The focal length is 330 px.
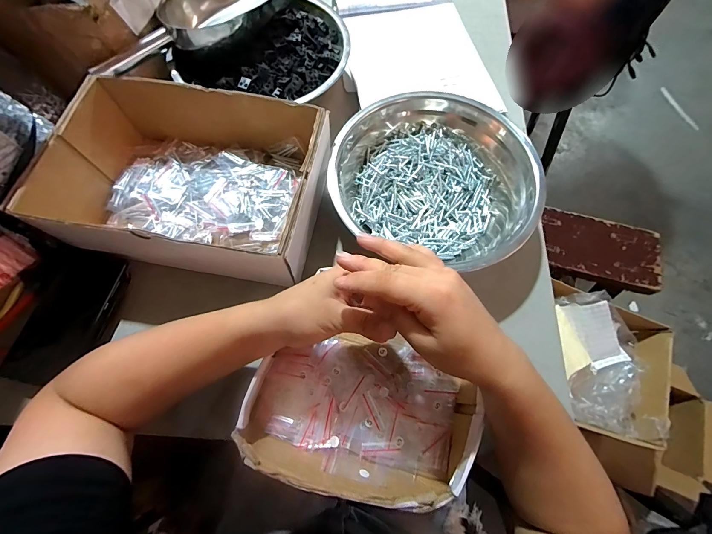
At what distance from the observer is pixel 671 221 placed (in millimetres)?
1317

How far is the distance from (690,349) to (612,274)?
2.620 ft

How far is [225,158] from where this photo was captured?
16.75 inches

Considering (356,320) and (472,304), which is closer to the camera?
(472,304)

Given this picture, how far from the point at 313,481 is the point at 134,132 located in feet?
1.598

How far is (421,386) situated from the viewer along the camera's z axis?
1.173 feet

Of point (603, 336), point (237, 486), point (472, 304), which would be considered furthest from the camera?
point (603, 336)

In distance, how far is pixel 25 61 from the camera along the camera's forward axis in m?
0.414

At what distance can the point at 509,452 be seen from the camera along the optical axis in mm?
282

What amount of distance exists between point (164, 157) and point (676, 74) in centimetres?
216.2

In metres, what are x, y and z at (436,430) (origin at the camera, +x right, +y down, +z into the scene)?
(0.084, 0.171, 0.340)

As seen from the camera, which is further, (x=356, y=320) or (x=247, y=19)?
(x=247, y=19)

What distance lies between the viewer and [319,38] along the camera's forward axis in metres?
0.472

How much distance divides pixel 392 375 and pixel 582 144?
1.647 meters

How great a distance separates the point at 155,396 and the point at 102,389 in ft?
0.133

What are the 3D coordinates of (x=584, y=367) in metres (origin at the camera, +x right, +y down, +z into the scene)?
(0.448, 0.198, 0.640)

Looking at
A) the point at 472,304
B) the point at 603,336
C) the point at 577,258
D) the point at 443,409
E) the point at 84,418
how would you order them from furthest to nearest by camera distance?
the point at 577,258 → the point at 603,336 → the point at 443,409 → the point at 84,418 → the point at 472,304

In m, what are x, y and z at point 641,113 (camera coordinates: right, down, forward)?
(1.329, -0.715, 1.518)

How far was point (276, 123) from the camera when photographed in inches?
15.84

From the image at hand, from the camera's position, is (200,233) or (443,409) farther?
(200,233)

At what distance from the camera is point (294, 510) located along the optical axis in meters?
0.502

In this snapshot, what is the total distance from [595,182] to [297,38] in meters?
1.519

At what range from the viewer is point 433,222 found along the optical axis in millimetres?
430
